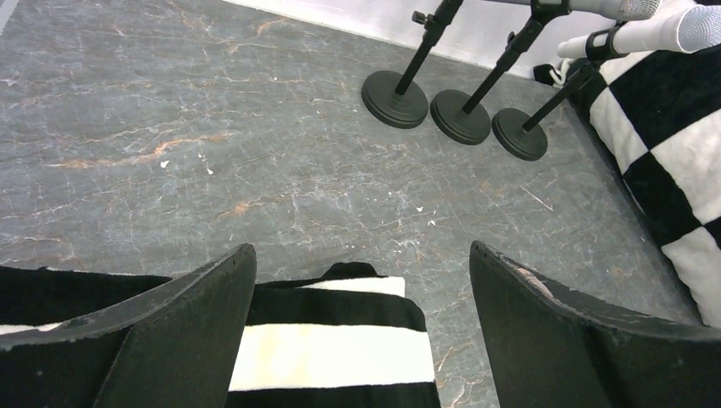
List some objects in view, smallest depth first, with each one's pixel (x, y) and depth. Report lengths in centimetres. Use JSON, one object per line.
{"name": "black and white striped cloth", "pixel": [349, 337], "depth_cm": 34.3}
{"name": "microphone", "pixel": [694, 29], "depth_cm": 39.7}
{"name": "microphone stand", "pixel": [394, 99], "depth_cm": 56.6}
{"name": "microphone stand", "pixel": [461, 116], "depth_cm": 60.5}
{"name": "black and white checkered cushion", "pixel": [658, 114], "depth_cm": 61.2}
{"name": "microphone stand", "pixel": [519, 133], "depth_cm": 64.2}

